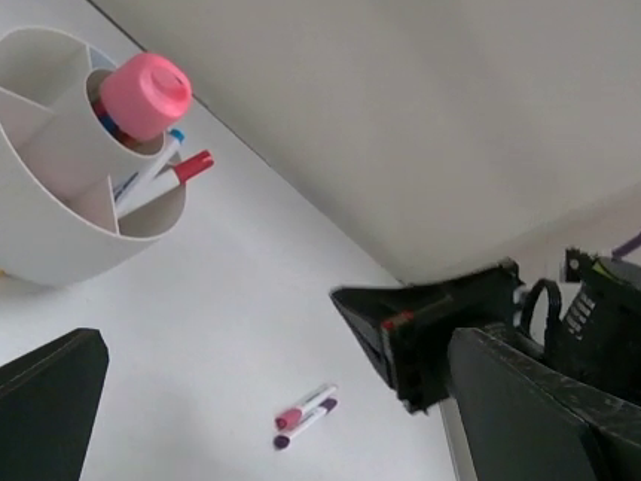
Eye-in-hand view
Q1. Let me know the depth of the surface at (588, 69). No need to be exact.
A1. 74 centimeters

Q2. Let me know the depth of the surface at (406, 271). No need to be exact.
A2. 104 centimeters

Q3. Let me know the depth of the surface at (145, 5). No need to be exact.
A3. 63 centimeters

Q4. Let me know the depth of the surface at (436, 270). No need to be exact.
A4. 105 centimeters

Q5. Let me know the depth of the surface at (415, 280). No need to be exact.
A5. 106 centimeters

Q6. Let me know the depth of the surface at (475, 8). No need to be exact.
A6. 67 centimeters

